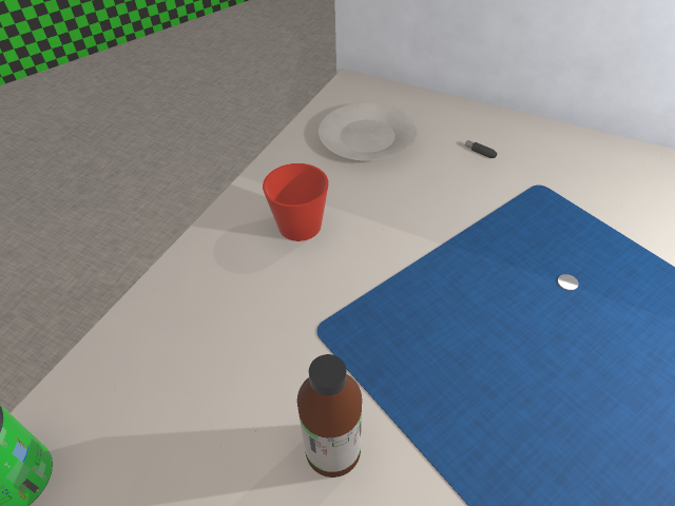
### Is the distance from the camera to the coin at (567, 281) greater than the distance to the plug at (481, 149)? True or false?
False

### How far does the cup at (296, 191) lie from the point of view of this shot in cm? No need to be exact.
The depth is 75 cm.

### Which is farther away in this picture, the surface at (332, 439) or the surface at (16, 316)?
That's the surface at (16, 316).

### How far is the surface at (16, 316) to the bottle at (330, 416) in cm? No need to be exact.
About 131 cm.

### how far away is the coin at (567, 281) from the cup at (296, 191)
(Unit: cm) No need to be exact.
My estimate is 38 cm.

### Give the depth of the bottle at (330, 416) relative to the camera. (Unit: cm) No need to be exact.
Its depth is about 44 cm.

